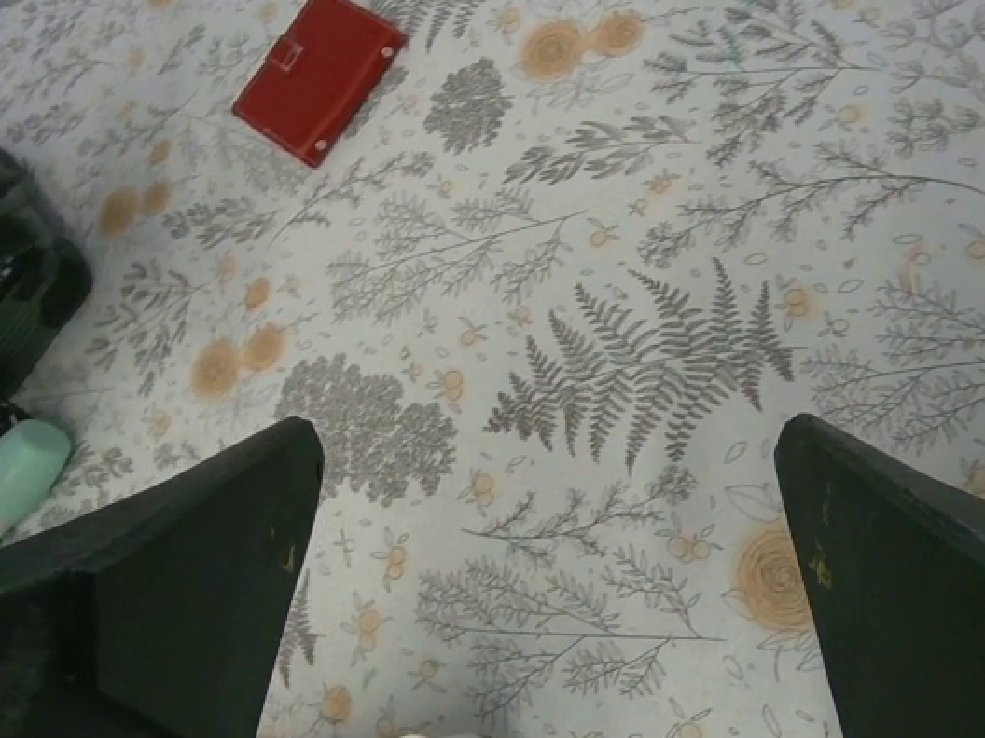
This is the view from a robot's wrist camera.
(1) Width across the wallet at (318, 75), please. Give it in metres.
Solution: I'd estimate 0.103 m.
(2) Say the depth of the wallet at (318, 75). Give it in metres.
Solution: Roughly 0.516 m.
